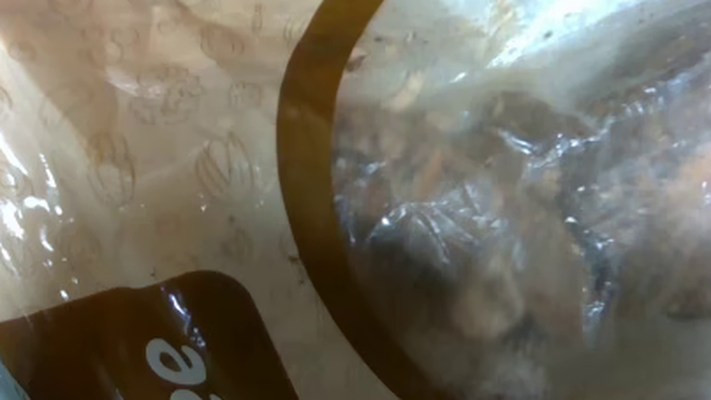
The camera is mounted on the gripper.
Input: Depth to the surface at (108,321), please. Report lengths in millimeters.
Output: The surface at (108,321) sits about 68 mm away.
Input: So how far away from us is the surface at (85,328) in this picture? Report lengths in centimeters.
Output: 6.8 cm or so.
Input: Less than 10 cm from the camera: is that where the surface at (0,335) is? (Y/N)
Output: Y
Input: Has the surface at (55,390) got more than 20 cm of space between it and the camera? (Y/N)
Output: N
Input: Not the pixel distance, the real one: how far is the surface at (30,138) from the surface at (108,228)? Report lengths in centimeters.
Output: My estimate is 1.4 cm.
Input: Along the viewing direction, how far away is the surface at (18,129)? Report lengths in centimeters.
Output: I'd say 6.8 cm.
